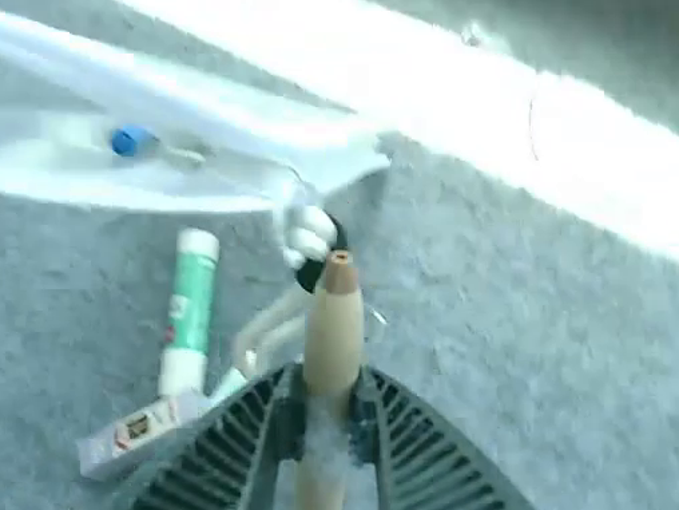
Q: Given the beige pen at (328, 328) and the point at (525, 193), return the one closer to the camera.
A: The beige pen at (328, 328)
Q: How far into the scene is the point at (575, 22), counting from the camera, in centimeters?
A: 36.1cm
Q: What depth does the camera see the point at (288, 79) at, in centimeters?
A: 36.0cm
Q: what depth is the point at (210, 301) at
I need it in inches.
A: 11.9in
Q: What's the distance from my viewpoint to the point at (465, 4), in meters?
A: 0.371m
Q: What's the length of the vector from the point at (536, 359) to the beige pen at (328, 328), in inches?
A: 8.0in
